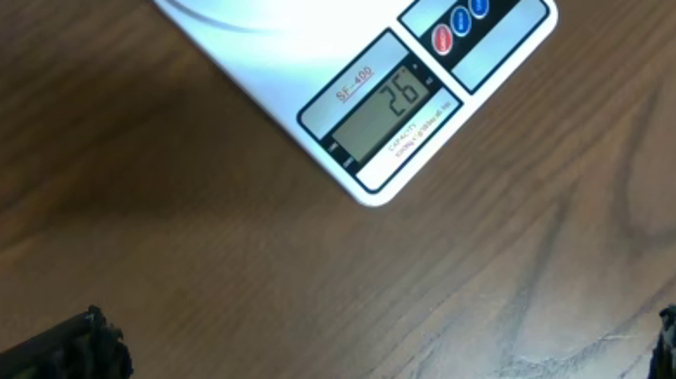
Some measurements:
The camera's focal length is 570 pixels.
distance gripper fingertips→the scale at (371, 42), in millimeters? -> 209 millimeters
